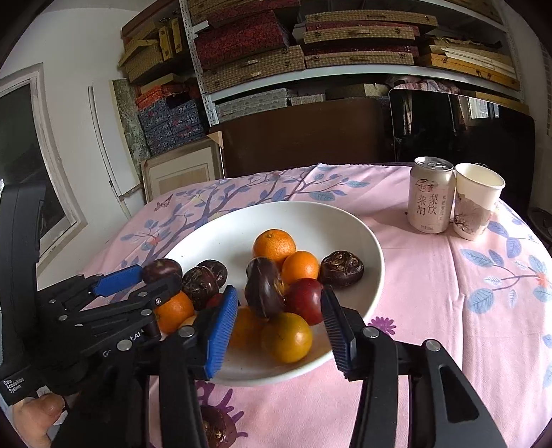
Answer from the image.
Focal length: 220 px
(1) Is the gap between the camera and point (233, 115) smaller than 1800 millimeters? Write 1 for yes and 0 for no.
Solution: 1
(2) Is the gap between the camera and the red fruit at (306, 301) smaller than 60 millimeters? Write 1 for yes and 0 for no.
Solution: 0
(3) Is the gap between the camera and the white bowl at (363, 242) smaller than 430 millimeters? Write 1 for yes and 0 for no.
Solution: 1
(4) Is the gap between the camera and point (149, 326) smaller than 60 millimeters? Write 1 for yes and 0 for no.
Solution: 0
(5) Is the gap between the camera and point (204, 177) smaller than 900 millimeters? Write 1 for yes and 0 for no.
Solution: 0
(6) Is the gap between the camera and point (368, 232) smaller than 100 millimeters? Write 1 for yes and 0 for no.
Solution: 0
